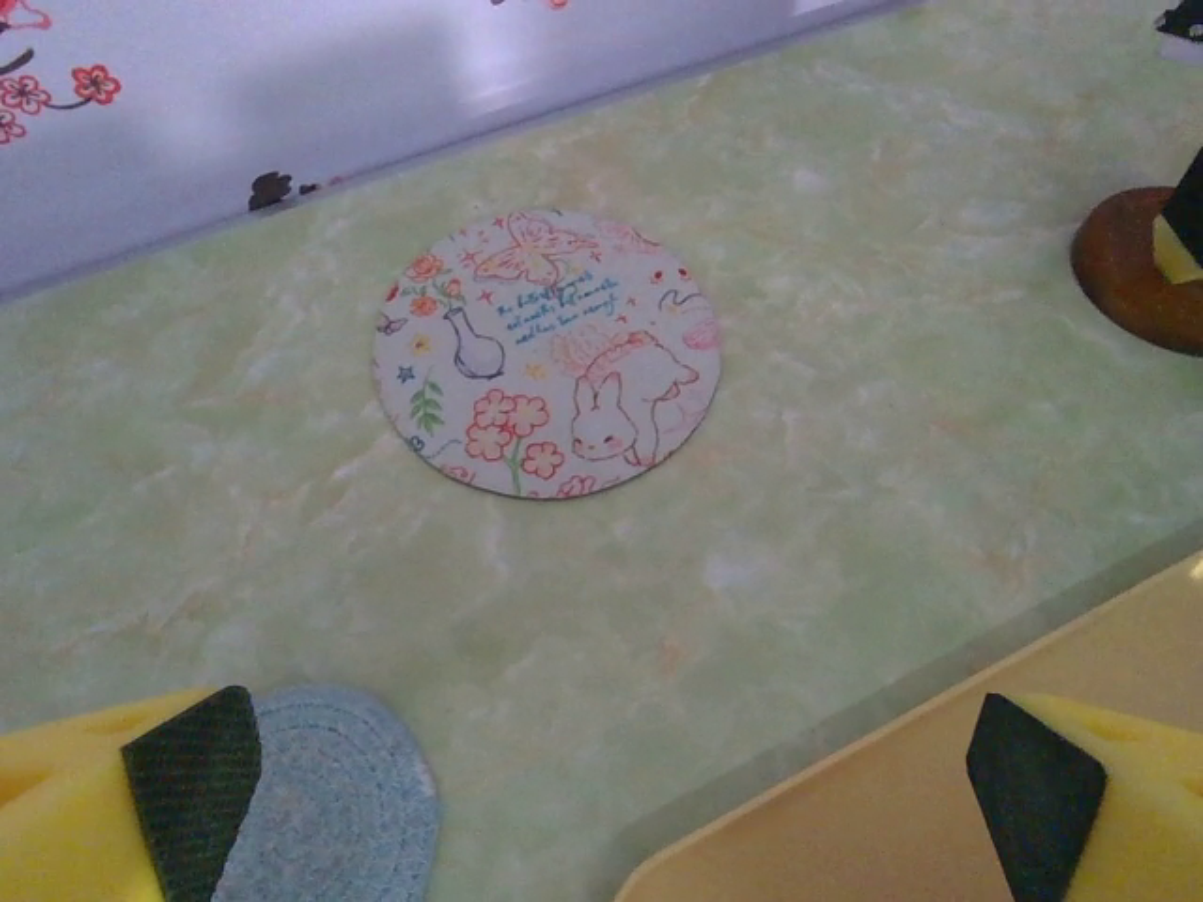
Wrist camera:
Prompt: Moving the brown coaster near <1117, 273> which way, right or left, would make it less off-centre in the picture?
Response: left

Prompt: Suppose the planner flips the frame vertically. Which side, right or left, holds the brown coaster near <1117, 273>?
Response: right

